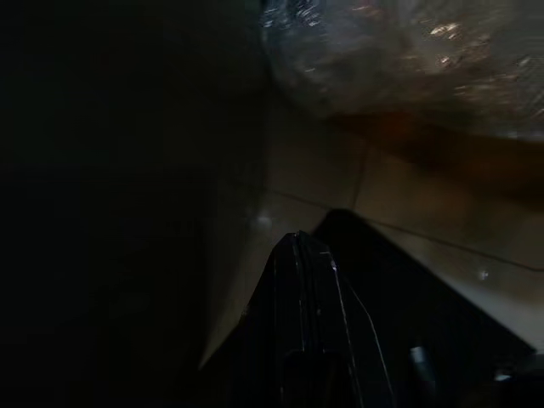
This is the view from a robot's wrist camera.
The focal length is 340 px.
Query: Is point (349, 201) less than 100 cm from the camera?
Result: yes
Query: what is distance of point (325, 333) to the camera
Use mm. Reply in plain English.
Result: Relative to the camera, point (325, 333) sits at a depth of 69 mm.
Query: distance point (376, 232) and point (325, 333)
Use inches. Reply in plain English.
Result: distance from point (376, 232) to point (325, 333) is roughly 25.3 in
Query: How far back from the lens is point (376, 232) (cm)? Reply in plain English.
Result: Point (376, 232) appears at a camera distance of 67.9 cm.
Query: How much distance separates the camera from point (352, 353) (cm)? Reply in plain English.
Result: The distance from the camera to point (352, 353) is 6.6 cm.
